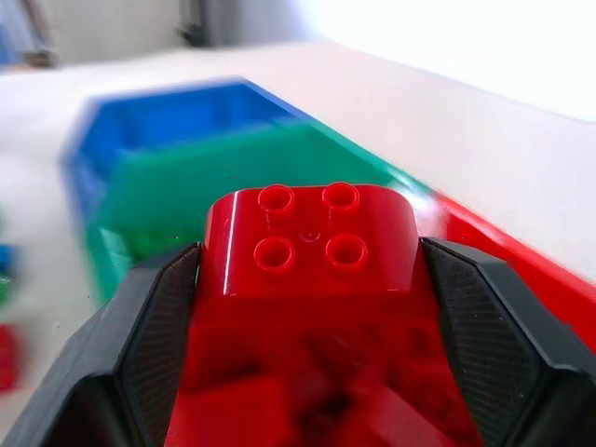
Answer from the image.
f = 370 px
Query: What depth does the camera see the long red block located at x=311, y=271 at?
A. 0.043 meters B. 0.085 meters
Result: B
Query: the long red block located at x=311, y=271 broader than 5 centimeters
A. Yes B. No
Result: B
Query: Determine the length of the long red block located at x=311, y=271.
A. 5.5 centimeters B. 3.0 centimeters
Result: A
